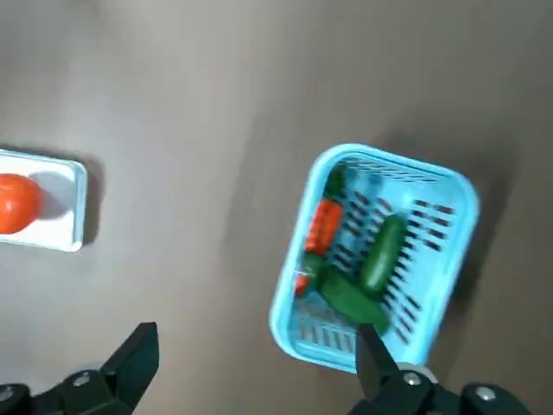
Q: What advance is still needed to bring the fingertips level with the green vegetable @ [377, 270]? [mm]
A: 353 mm
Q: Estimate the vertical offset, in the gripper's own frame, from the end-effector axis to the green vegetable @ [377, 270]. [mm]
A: down: 81 mm
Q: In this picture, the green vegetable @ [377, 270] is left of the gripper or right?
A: right
